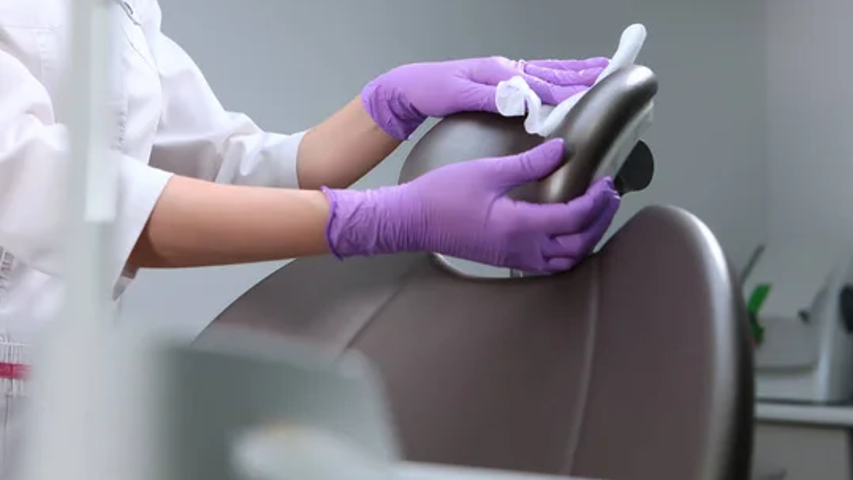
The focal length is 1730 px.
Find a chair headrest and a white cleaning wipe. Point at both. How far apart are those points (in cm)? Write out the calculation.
Chair headrest: at (580, 132), depth ≈ 132.0 cm
White cleaning wipe: at (554, 114), depth ≈ 137.1 cm
Gap across the image ≈ 2.3 cm
Depth gap = 137.1 − 132.0 = 5.1 cm
Distance = √(gap across the image² + depth gap²) = √(2.3² + 5.1²) = 5.6 cm
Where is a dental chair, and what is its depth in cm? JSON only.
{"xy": [546, 338], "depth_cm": 127.1}
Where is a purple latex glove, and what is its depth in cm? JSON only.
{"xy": [475, 216], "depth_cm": 134.4}
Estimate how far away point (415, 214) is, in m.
1.375
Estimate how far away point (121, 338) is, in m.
0.747
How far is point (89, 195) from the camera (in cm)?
77.5
